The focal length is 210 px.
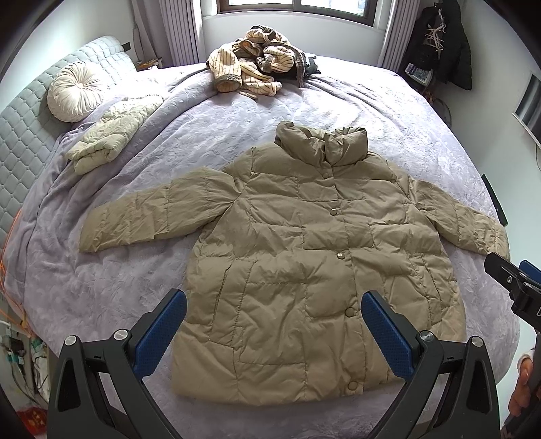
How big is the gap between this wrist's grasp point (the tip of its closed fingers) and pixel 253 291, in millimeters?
201

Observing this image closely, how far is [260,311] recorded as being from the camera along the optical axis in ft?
0.99

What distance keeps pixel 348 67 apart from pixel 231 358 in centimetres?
144.5

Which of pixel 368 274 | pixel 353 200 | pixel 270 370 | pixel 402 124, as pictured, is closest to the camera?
pixel 270 370

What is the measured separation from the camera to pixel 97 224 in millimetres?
403

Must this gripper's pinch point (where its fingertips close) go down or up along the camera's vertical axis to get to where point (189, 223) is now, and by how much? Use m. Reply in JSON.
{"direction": "up", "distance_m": 0.050}

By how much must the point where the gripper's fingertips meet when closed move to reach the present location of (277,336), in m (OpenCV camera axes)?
(0.009, 0.119, 0.150)

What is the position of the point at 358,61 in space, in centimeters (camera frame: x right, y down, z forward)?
(74.9, -146.3, 123.2)

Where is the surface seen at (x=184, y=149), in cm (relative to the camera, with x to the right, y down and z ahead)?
(-25.6, -24.1, 54.5)

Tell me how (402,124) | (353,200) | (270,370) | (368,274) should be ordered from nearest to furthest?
(270,370) → (368,274) → (353,200) → (402,124)

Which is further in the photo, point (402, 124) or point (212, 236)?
point (402, 124)

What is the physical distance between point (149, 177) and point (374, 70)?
1421 millimetres

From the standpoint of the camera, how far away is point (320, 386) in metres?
0.24

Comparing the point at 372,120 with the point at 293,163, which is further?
the point at 372,120

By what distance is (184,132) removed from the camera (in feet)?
1.92

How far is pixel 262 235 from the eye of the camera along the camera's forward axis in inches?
15.04

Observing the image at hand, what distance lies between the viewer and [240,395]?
0.766 ft

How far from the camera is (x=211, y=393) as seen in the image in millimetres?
233

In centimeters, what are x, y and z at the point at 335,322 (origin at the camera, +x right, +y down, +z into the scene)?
(9.8, 13.9, 28.8)

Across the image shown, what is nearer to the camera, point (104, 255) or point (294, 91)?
point (104, 255)

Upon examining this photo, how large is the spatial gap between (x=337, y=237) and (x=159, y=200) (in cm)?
39.9

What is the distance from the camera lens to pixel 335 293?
1.018ft

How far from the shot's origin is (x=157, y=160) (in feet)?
1.74

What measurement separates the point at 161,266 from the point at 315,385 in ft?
1.15

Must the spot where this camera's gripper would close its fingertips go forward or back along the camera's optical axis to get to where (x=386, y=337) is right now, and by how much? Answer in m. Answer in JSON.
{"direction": "back", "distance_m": 0.046}

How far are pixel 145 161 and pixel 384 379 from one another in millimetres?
774

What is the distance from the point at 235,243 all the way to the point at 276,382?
247 mm
